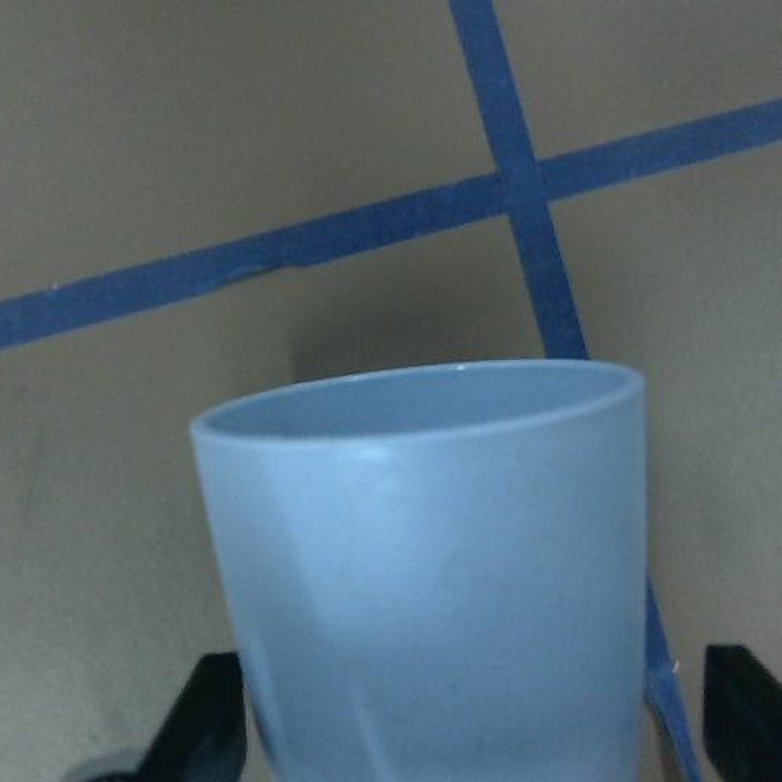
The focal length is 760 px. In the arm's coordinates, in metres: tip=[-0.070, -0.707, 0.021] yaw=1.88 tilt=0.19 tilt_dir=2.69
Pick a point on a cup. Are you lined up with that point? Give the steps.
Cup: at (429, 528)
Spot straight below the gripper: (469, 665)
Offset right in the image ≈ -0.014 m
Offset up in the image ≈ 0.037 m
Image right, in the arm's axes = (cos(yaw), sin(yaw)) = (cos(1.88), sin(1.88)) = (-0.304, 0.953)
Image up, in the arm's axes = (-sin(yaw), cos(yaw)) = (-0.953, -0.304)
Move = offset right × image right + offset up × image up = -0.014 × (-0.304, 0.953) + 0.037 × (-0.953, -0.304) = (-0.031, -0.025) m
Target = tip + move = (-0.070, -0.707) + (-0.031, -0.025) = (-0.101, -0.732) m
Distance to move = √((-0.031)² + (-0.025)²) = 0.040 m
Lined up (within 0.02 m)? 0.040 ≥ 0.02, so no
